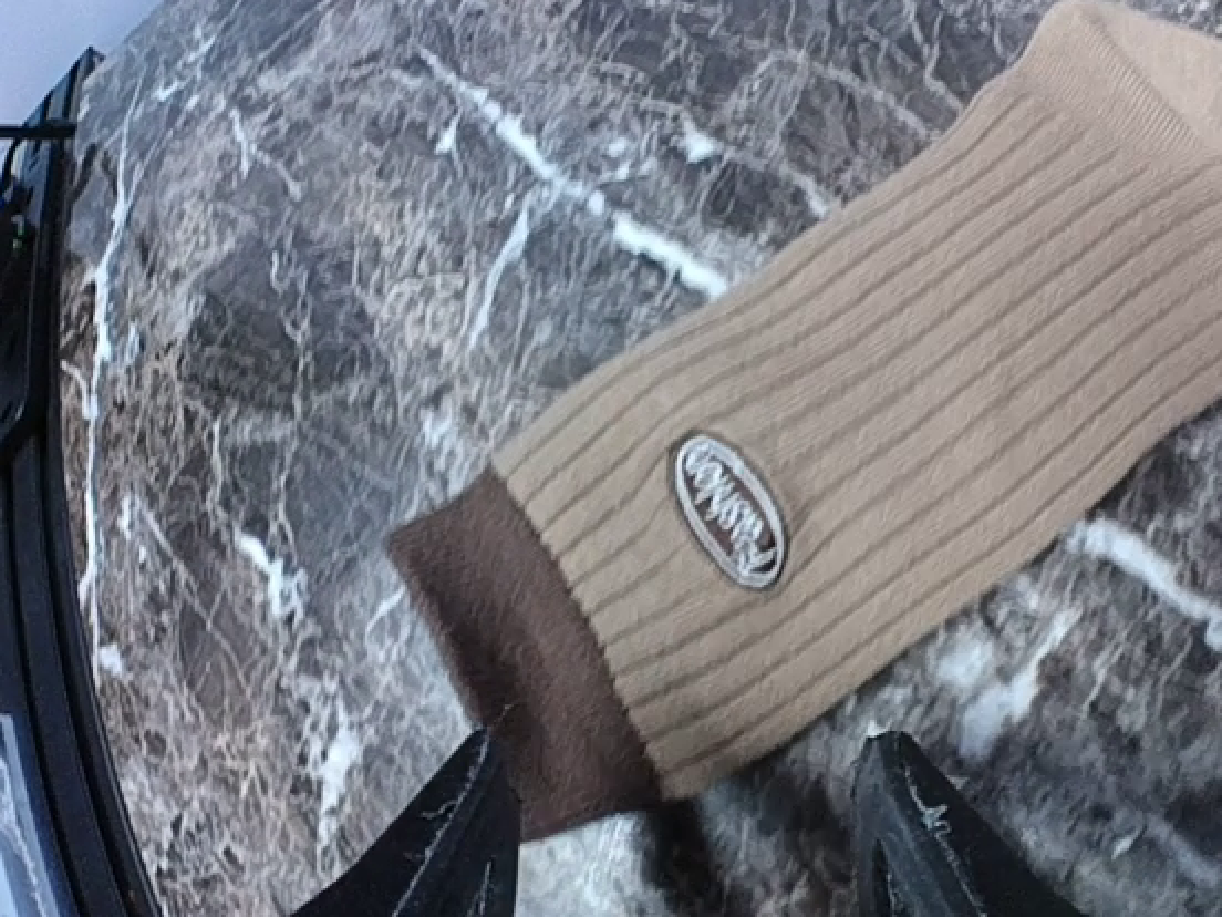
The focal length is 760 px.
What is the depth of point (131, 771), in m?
0.144
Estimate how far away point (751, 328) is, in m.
0.137
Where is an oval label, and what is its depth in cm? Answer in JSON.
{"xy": [731, 512], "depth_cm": 12.6}
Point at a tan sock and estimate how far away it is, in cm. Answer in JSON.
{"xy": [902, 408], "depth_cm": 12.4}
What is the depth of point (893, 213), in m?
0.137
